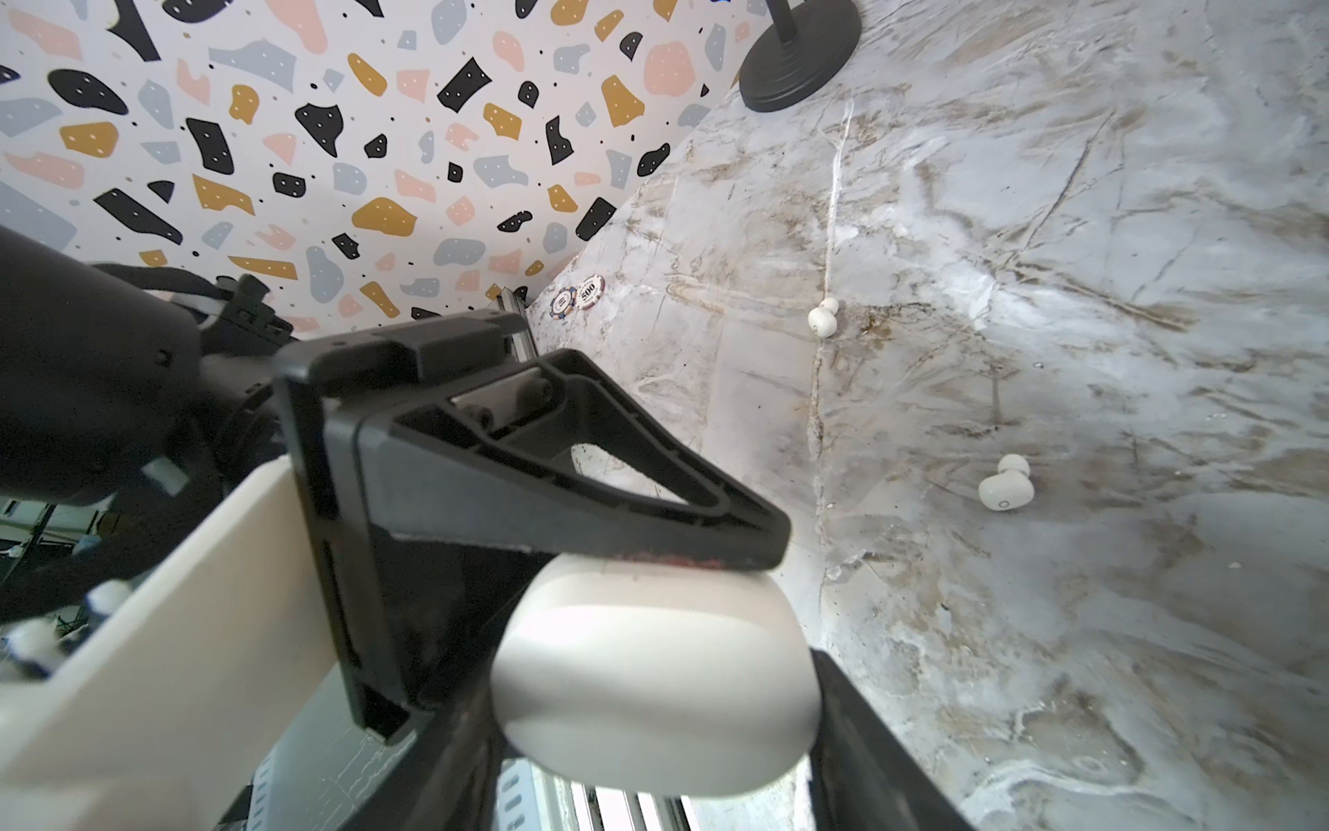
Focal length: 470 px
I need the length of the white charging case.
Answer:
5.8 centimetres.
